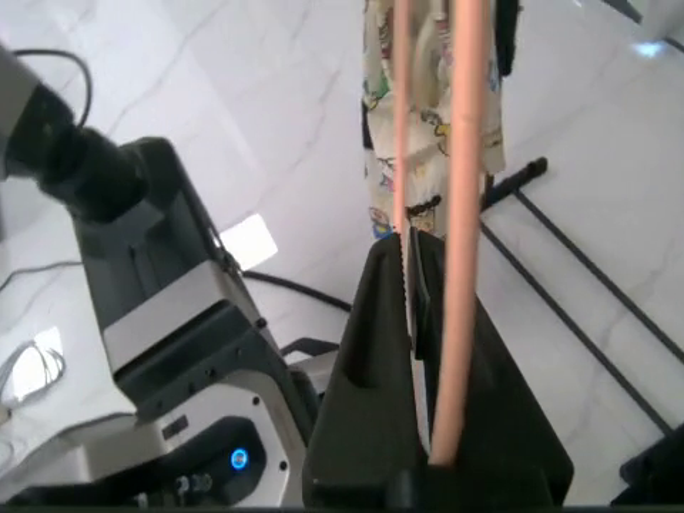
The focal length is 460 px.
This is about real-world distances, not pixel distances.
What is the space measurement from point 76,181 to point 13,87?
0.099 m

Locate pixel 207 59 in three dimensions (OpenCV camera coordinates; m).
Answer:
(-0.526, -0.777, 1.840)

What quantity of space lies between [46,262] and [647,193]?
1794 mm

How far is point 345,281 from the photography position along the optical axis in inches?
49.86

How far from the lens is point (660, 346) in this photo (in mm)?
1007

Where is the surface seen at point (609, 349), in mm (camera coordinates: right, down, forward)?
(624, 218, 1034)

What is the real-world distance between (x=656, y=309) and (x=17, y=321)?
1.768 m

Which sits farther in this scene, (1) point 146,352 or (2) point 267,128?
(2) point 267,128

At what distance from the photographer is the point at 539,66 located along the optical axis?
146.1 centimetres

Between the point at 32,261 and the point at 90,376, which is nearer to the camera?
the point at 90,376

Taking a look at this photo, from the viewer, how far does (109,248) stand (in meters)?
0.522

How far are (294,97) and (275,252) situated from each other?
0.616m

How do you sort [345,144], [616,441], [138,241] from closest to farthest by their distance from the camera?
[138,241]
[616,441]
[345,144]

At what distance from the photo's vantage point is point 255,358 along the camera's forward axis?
44.2 centimetres

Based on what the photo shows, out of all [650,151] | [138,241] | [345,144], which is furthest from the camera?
[345,144]

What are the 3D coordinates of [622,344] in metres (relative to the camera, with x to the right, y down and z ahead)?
(0.654, 0.204, 1.032)

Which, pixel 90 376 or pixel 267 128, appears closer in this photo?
pixel 90 376

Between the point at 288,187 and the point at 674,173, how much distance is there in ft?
3.610

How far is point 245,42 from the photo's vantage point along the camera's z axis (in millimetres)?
1841

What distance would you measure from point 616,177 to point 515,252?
36.4cm

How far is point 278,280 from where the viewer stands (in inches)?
51.79

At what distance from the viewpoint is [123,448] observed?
1.296ft

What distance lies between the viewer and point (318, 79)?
1657 millimetres
